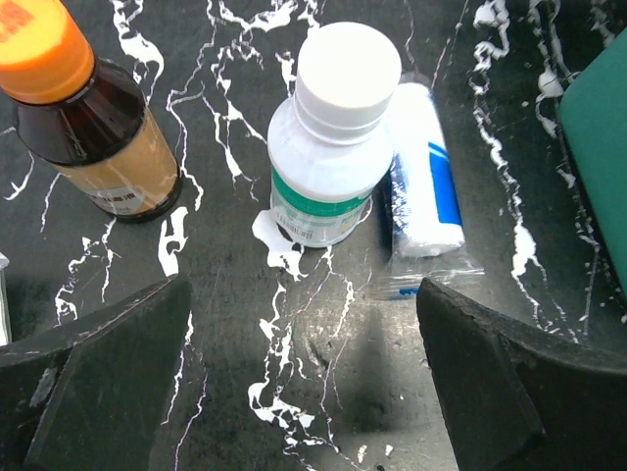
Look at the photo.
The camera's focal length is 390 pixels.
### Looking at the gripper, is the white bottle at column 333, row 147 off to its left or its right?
For alignment with the white bottle at column 333, row 147, the direction of travel is right.

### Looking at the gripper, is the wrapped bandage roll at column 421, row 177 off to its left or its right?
For alignment with the wrapped bandage roll at column 421, row 177, the direction of travel is right.

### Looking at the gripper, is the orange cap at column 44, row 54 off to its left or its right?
For alignment with the orange cap at column 44, row 54, the direction of travel is left.

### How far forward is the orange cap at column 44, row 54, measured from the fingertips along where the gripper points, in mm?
Along the tool axis, the orange cap at column 44, row 54 sits beyond the tool tip by 22 millimetres.

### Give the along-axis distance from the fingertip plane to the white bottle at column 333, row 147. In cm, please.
Depth-wise, along the approach, the white bottle at column 333, row 147 lies in front of the fingers by 1.8 centimetres.

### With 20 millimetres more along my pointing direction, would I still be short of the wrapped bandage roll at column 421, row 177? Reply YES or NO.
YES.

